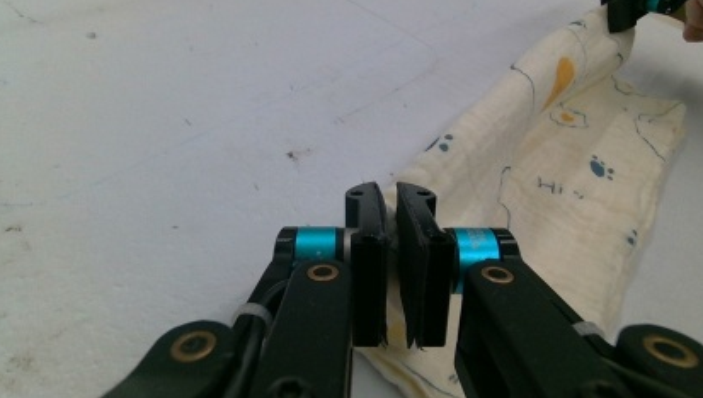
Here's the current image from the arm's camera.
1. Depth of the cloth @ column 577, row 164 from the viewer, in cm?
22.6cm.
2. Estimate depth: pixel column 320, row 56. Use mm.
Its depth is about 261mm.
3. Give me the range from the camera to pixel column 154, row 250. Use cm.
The camera is 14.1cm from pixel column 154, row 250.
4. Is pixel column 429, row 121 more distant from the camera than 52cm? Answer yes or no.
no
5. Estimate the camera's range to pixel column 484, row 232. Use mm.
About 84mm.
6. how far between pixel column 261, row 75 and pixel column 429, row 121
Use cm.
It comes to 11.1cm.
